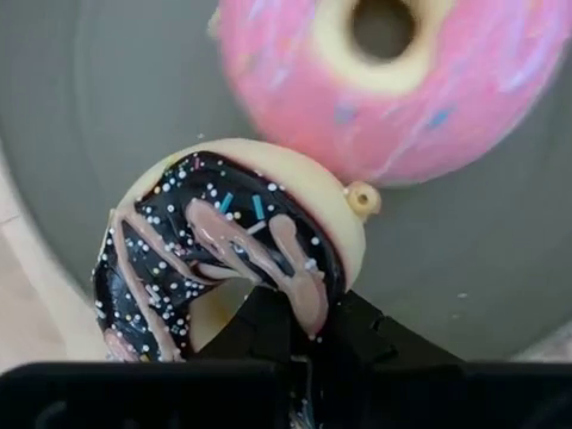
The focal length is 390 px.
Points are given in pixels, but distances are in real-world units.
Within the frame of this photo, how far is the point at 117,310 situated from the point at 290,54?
79mm

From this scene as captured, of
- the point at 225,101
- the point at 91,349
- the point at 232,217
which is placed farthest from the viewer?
the point at 91,349

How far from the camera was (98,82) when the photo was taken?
130 mm

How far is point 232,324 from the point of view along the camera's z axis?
68mm

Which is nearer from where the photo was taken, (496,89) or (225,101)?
(496,89)

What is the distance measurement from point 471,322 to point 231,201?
3.37 inches

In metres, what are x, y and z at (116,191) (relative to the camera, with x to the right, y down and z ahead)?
(-0.064, -0.009, 0.140)

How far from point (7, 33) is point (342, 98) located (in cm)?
13.2

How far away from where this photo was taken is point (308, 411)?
8.5 centimetres

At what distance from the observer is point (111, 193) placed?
140 mm

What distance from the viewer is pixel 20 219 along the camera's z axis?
16.0cm

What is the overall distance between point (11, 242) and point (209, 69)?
12.3 centimetres

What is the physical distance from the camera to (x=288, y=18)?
9.1 centimetres

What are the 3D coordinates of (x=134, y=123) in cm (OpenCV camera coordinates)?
(-5.4, -3.3, 13.3)

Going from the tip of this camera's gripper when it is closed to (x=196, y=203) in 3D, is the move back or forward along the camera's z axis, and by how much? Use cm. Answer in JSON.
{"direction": "back", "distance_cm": 2.5}

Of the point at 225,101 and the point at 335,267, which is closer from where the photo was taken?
the point at 335,267

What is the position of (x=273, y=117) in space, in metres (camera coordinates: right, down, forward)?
(-0.003, -0.025, 0.100)

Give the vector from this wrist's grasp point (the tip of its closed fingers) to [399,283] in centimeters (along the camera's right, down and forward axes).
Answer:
(3.4, 0.3, 1.9)

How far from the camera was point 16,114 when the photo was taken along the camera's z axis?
0.461 feet

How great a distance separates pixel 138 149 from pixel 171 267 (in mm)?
63

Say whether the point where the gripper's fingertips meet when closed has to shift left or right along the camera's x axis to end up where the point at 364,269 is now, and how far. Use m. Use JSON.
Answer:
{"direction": "right", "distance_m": 0.023}

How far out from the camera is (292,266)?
8.1 cm

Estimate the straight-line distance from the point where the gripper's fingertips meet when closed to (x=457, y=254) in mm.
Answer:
51

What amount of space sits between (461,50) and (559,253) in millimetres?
62

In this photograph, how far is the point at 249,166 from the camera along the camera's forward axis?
8.2 cm

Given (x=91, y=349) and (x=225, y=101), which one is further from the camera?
(x=91, y=349)

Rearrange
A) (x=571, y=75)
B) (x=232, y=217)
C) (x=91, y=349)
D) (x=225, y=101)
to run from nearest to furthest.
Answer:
1. (x=232, y=217)
2. (x=571, y=75)
3. (x=225, y=101)
4. (x=91, y=349)
